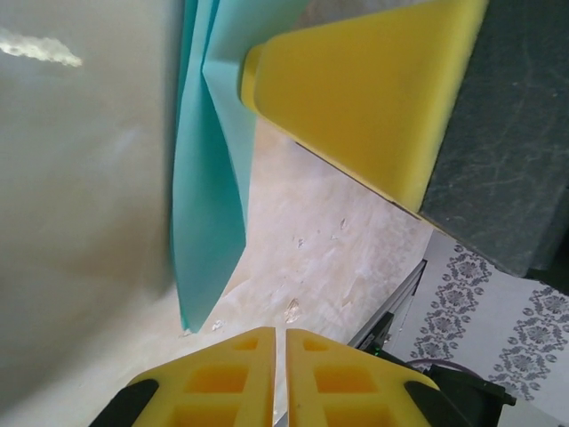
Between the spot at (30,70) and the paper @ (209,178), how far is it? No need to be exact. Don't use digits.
five centimetres

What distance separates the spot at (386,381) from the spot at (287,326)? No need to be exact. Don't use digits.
thirteen centimetres

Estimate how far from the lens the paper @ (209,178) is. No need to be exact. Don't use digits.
ten centimetres

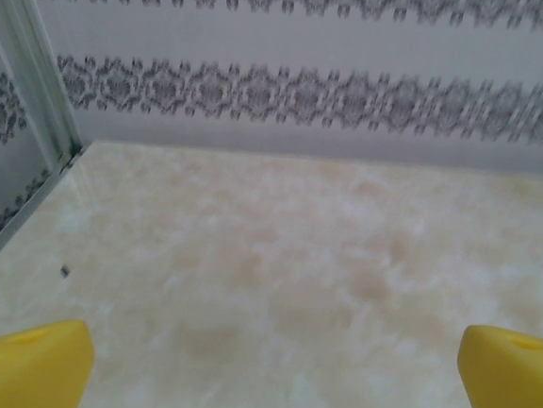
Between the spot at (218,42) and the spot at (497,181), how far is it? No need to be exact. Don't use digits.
thirty-nine centimetres

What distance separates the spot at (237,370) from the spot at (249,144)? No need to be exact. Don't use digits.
thirty-one centimetres

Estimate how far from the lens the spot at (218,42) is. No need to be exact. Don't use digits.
forty-three centimetres

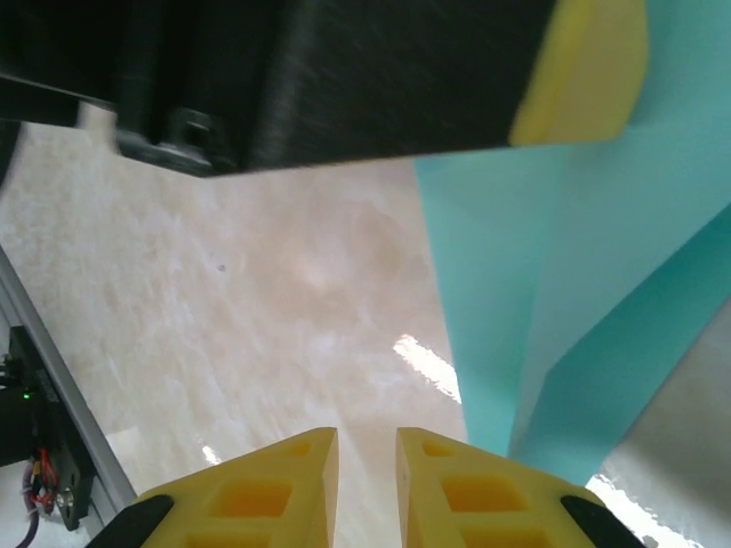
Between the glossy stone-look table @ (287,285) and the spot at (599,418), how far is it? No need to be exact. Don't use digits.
eleven centimetres

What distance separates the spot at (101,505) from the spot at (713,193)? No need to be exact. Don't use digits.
thirty-nine centimetres

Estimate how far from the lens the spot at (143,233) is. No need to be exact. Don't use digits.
twenty-four centimetres

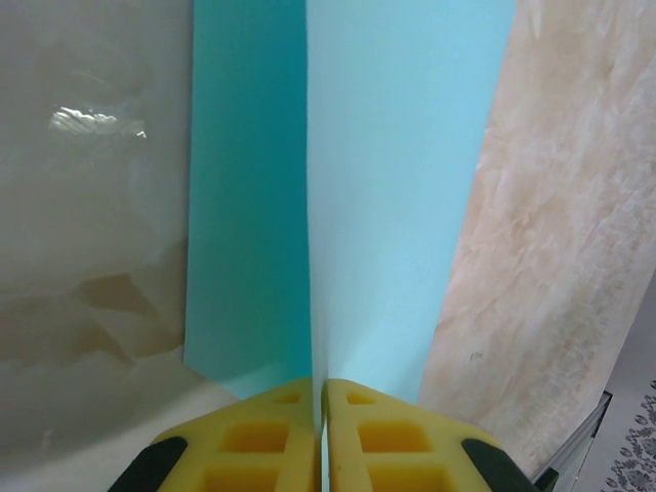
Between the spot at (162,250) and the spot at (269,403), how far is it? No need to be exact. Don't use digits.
four centimetres

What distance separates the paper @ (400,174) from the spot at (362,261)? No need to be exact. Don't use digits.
three centimetres

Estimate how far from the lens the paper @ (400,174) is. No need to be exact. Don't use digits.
twelve centimetres

